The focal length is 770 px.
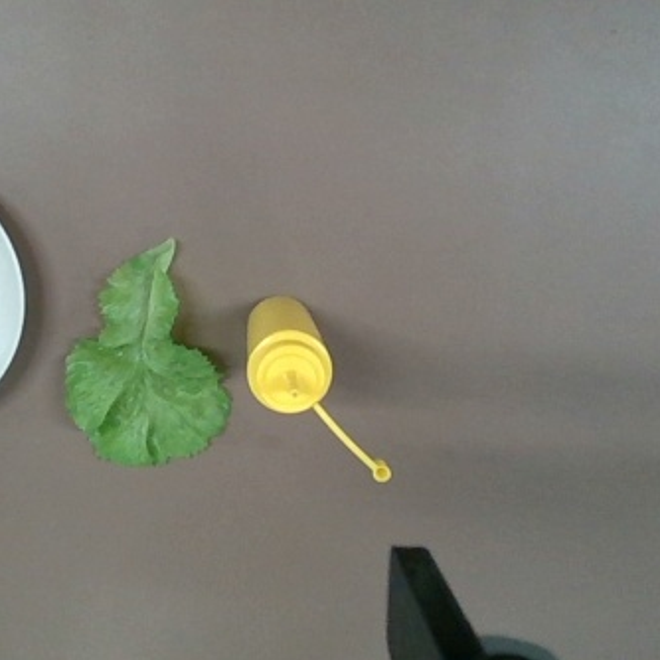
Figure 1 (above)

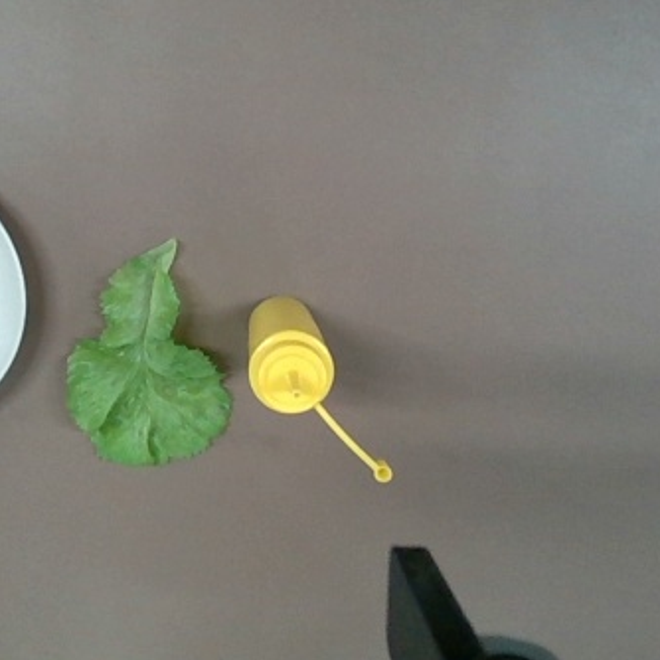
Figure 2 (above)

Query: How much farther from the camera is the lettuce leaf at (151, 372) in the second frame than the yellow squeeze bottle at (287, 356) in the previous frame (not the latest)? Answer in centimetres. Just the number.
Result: 13.9
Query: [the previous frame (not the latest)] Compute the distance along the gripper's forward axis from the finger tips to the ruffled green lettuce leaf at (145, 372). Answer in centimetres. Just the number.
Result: 39.4
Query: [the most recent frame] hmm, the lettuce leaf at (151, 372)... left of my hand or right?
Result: left
